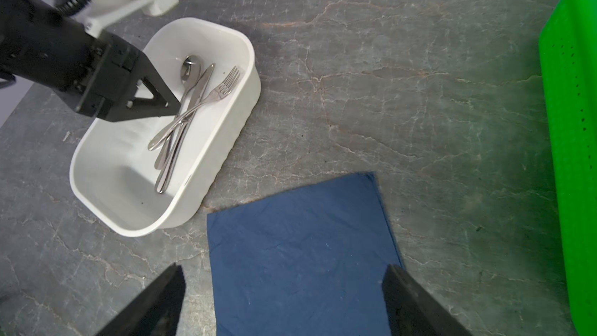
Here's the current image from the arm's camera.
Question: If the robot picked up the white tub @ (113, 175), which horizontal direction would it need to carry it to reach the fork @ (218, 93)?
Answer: right

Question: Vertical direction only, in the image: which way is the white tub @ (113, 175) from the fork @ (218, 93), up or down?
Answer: down

